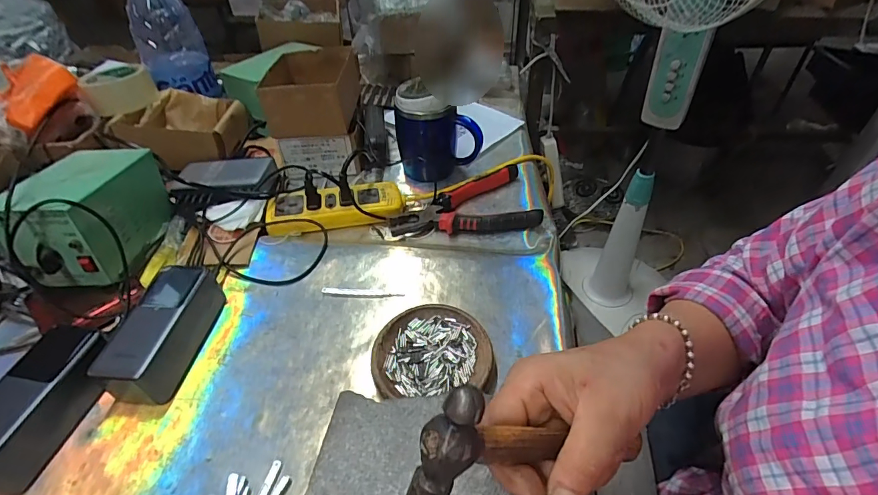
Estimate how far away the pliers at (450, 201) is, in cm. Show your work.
Edges: (389, 231), (517, 177)
Physical span parallel to the image plane ≈ 18.8 cm
Apparent span = √((517 - 389)² + (231 - 177)²) = 139 px
Focal length ≈ 440 px
Distance from the camera = focal length × physical span / apparent span = 440 × 18.8 / 139 = 59.5 cm
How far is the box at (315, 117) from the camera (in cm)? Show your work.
Edges: (324, 47), (325, 172)
Physical span parallel to the image plane ≈ 19.2 cm
Apparent span = √((325 - 324)² + (172 - 47)²) = 125 px
Distance from the camera = focal length × physical span / apparent span = 440 × 19.2 / 125 = 67.6 cm
